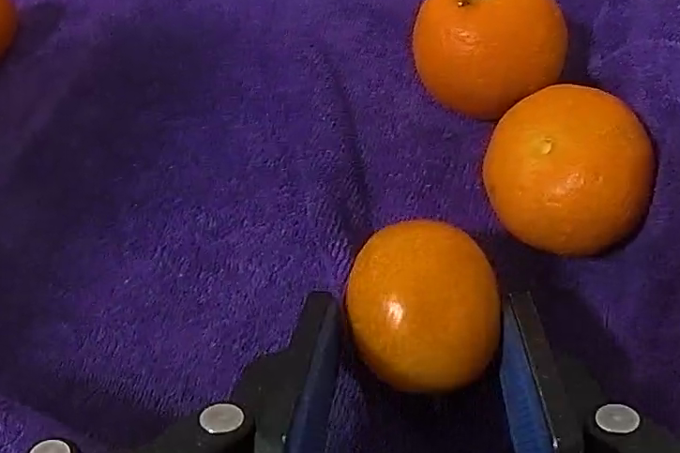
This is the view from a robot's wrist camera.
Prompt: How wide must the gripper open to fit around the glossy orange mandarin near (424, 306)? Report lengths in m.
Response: 0.029

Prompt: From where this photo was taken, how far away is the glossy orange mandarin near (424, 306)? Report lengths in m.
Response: 0.097

